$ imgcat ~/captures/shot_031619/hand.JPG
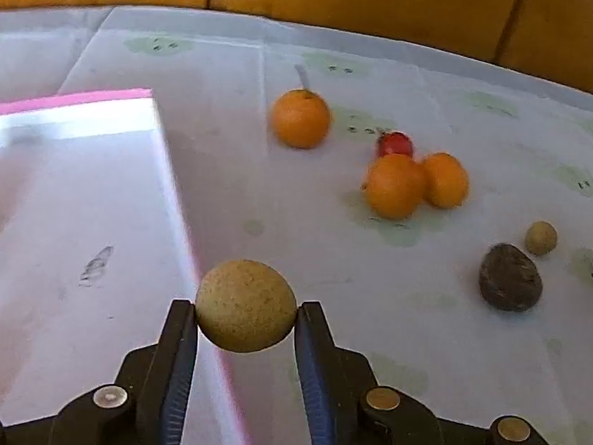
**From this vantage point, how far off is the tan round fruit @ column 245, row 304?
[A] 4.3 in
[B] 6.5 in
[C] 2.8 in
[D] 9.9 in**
[A] 4.3 in

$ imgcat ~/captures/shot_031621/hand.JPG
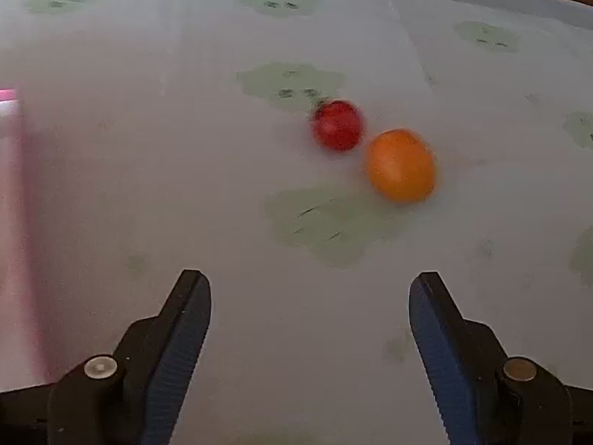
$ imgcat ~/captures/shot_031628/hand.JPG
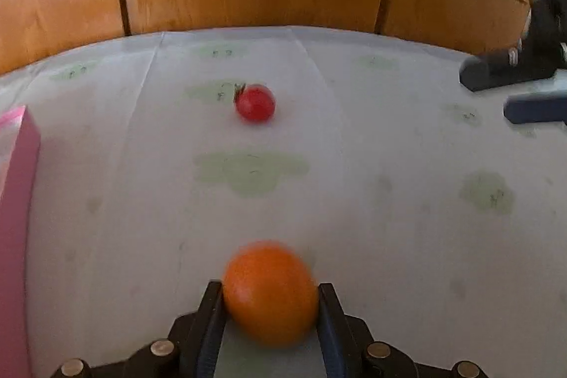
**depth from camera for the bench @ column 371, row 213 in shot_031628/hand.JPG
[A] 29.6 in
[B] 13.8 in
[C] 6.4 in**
[C] 6.4 in

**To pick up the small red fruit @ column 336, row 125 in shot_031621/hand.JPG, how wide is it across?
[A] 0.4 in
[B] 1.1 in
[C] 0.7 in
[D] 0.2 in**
[B] 1.1 in

